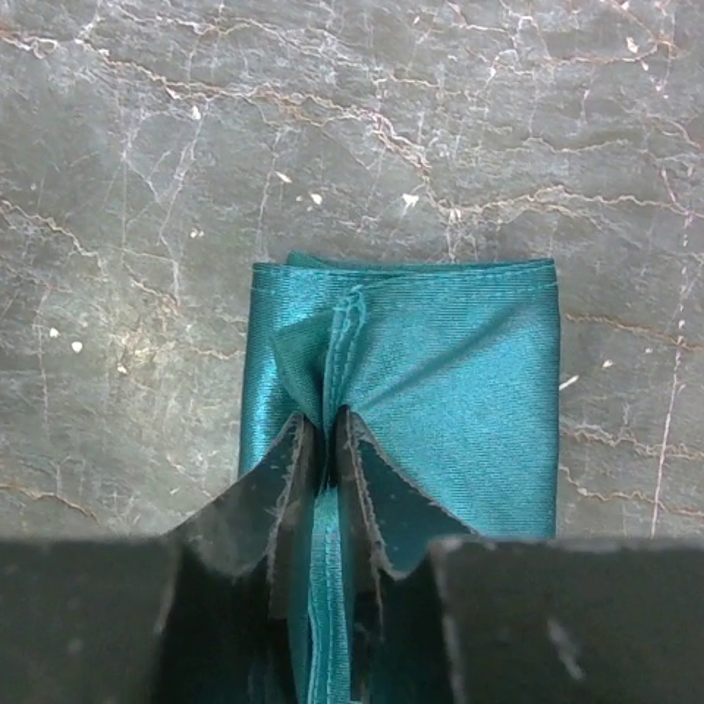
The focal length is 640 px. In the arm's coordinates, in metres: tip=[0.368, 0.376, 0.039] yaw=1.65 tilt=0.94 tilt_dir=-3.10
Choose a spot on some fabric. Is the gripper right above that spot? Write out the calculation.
Fabric: at (420, 343)
Spot straight below the gripper: (321, 420)
Gap right in the image: about 0.027 m
Gap up in the image: about 0.021 m
Image right, in the arm's axes = (cos(yaw), sin(yaw)) = (cos(1.65), sin(1.65)) = (-0.079, 0.997)
Image up, in the arm's axes = (-sin(yaw), cos(yaw)) = (-0.997, -0.079)
Move = gap right * image right + gap up * image up = 0.027 * (-0.079, 0.997) + 0.021 * (-0.997, -0.079) = (-0.023, 0.025) m
New position = tip + move = (0.368, 0.376) + (-0.023, 0.025) = (0.345, 0.401) m
Length of the move = sqrt((-0.023)^2 + 0.025^2) = 0.034 m
Lined up (within 0.02 m)? 0.034 >= 0.02, so no
